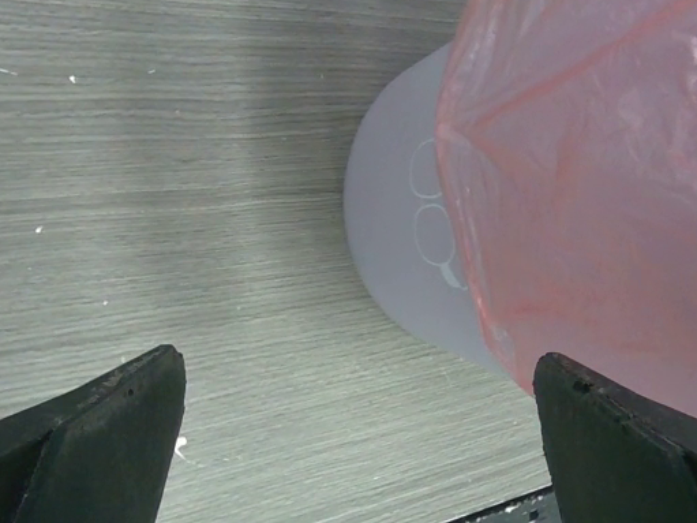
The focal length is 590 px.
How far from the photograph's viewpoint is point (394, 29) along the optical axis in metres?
0.358

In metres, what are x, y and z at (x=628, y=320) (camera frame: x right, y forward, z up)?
(0.072, 0.149, -0.015)

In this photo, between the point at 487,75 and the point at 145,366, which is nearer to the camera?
the point at 145,366

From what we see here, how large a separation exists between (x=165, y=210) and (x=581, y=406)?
244 mm

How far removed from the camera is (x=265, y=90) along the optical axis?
0.326 m

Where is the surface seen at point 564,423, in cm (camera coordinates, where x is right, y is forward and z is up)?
(4.6, 12.3, -3.5)

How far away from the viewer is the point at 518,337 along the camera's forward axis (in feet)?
0.612

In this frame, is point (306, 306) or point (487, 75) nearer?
point (487, 75)

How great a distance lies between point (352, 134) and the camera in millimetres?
350

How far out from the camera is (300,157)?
13.25 inches

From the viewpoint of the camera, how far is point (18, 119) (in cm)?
27.6

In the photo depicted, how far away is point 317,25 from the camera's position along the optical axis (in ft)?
1.106

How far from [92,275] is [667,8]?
262 millimetres

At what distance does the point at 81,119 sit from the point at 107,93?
0.059 feet

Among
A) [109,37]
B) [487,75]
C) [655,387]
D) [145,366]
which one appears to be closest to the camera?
[145,366]

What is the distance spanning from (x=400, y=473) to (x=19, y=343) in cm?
23.5

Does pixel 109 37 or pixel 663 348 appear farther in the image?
pixel 109 37

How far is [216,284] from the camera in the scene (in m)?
0.320

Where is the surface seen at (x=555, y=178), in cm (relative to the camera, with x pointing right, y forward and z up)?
(5.8, 16.4, 2.3)

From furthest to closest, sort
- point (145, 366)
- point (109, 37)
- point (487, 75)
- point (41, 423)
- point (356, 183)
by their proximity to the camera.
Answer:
point (356, 183), point (109, 37), point (487, 75), point (145, 366), point (41, 423)

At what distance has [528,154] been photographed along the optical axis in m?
0.172

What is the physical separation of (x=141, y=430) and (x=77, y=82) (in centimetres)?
22.2

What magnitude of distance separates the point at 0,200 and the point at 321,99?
170 millimetres
